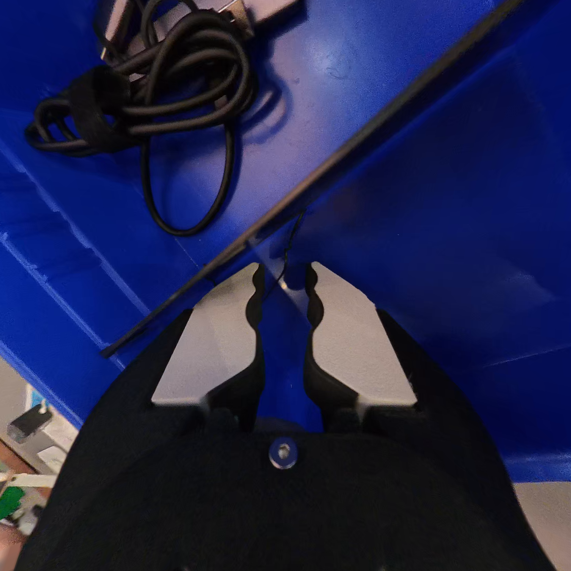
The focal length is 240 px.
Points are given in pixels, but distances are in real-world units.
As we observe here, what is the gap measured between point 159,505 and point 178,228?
0.154 meters

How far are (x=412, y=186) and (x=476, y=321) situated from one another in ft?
0.263

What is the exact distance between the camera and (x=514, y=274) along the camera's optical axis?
114mm

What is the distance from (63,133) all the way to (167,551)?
0.613 feet

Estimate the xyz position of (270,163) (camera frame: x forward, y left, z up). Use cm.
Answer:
(12.9, 0.8, 6.6)

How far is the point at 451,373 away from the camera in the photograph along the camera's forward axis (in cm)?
14.6

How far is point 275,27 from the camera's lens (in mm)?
105

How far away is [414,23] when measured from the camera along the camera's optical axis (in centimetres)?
9.2

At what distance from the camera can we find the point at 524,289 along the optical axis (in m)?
0.115

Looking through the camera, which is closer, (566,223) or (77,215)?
(566,223)

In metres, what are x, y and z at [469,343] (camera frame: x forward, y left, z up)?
(0.134, -0.103, -0.032)

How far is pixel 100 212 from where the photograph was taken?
138 millimetres

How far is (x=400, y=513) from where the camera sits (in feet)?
0.135

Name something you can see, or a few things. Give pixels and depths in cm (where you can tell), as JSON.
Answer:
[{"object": "blue bin", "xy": [432, 185], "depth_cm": 11.0}, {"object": "bundled black cable", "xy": [154, 86]}, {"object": "black divider", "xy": [309, 185], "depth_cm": 5.1}]

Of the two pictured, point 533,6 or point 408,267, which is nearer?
point 533,6

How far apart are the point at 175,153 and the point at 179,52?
52 mm

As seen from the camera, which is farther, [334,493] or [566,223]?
[566,223]

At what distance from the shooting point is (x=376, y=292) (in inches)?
5.52
